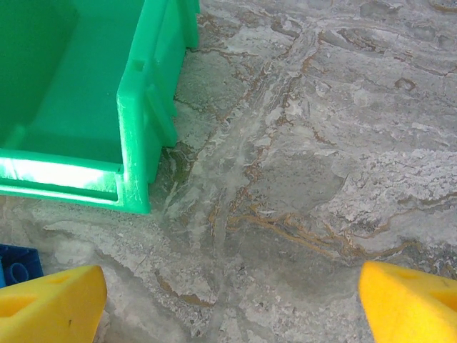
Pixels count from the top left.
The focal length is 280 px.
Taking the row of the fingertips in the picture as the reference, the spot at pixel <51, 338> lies below it.
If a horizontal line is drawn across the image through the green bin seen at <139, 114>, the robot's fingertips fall below it.
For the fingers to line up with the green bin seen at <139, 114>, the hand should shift 4 cm left.
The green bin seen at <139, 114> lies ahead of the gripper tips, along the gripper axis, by 6 cm.
